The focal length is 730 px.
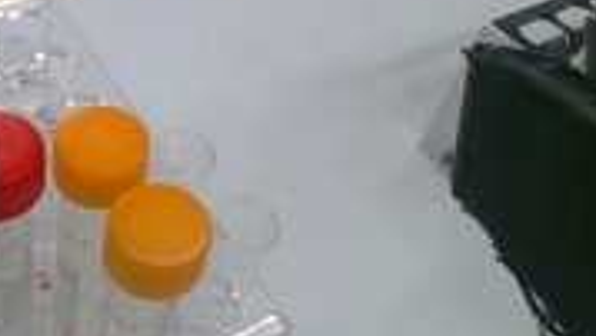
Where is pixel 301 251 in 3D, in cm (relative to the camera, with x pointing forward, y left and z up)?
(29.7, 0.0, -3.2)

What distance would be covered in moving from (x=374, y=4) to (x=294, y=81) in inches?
3.50

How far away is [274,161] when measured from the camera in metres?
0.325

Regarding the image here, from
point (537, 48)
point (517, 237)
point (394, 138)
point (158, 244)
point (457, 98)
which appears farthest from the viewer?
point (394, 138)

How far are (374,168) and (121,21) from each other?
0.145 m

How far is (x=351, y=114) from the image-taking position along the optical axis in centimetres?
35.6

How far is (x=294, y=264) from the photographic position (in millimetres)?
293

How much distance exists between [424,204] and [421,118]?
54 mm

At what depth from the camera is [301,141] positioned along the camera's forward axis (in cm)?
33.6

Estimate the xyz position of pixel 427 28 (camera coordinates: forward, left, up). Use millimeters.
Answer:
(417, -70, 78)

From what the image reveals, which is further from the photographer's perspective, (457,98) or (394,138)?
(394,138)

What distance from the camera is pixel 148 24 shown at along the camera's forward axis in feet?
1.186

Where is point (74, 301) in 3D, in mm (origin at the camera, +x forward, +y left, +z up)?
(177, 55, -33)

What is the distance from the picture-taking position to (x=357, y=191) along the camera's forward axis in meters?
0.326

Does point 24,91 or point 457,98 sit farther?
point 457,98

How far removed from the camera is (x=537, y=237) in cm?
9.6

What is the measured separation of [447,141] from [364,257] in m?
0.072

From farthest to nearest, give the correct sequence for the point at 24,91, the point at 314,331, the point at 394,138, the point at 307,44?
the point at 307,44
the point at 394,138
the point at 314,331
the point at 24,91

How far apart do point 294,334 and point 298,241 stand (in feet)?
0.132

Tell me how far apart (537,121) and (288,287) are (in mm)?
199

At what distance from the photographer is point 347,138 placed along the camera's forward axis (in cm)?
34.6

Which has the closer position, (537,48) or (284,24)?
(537,48)

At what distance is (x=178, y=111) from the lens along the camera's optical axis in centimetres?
32.8
